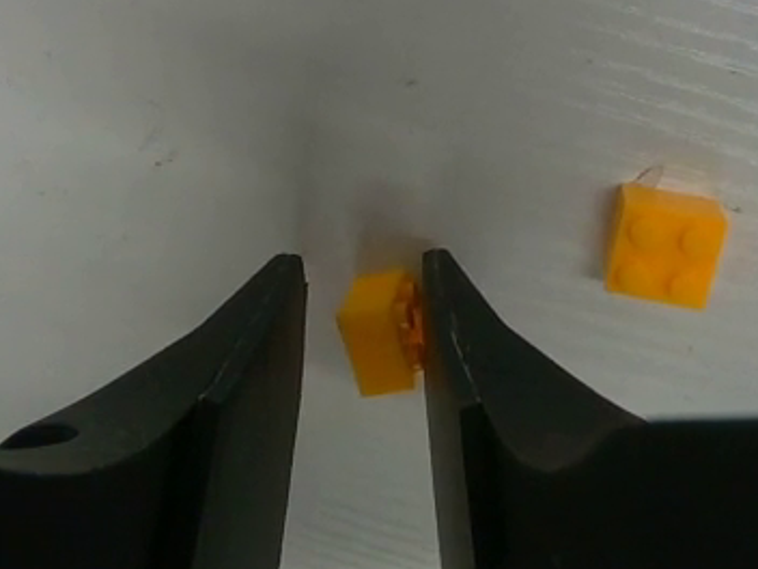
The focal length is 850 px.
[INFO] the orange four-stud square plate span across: 2 cm
